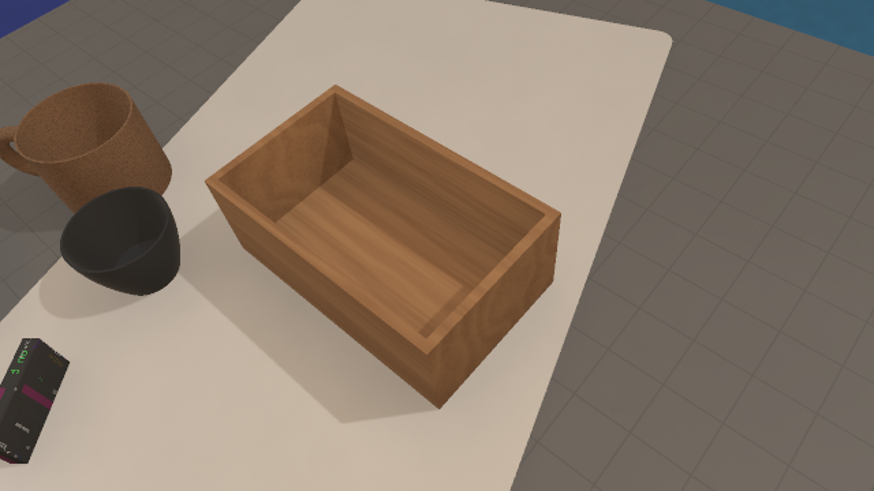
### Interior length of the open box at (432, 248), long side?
15.4 cm.

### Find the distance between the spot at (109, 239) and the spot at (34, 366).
8.8 cm.

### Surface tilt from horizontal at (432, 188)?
90 degrees.

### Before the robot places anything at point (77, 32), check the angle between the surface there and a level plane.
0 degrees.

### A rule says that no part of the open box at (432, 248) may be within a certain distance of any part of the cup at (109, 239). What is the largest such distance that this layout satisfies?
2.8 cm.

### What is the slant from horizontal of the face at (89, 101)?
90 degrees.

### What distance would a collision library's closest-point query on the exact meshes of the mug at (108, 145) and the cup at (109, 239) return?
1.9 cm.

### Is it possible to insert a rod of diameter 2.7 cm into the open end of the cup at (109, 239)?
Yep.

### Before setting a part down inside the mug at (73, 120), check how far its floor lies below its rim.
5.7 cm.

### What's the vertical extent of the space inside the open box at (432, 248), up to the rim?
5.7 cm.

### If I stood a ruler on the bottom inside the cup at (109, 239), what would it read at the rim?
3.8 cm.

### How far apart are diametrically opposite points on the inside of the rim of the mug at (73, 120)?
6.9 cm.

